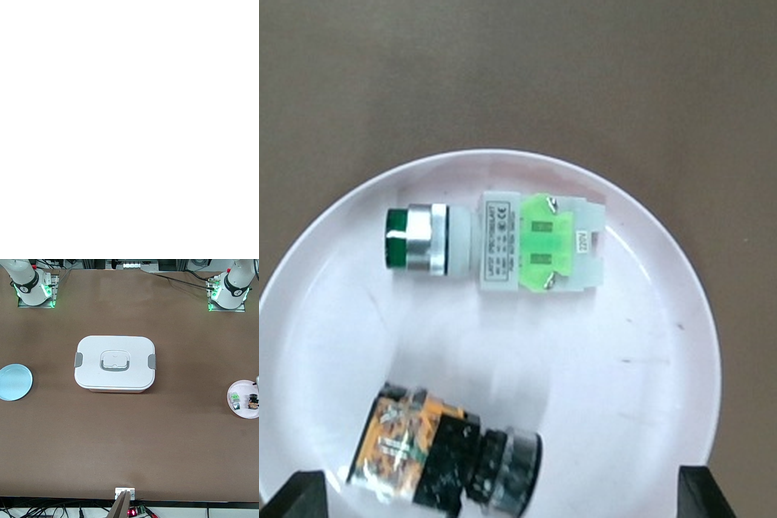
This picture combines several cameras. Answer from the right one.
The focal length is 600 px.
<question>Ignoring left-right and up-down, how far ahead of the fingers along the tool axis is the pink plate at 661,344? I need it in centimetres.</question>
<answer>9.4 centimetres</answer>
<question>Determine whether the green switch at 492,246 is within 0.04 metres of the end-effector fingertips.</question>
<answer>no</answer>
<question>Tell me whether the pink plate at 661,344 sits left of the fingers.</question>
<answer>no</answer>
